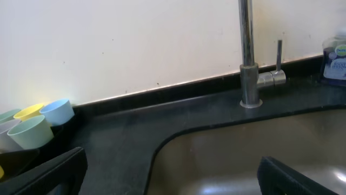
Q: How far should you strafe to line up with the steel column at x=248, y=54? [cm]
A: About 14.6 centimetres to the right.
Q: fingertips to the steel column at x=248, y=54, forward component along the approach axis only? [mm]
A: 285 millimetres more.
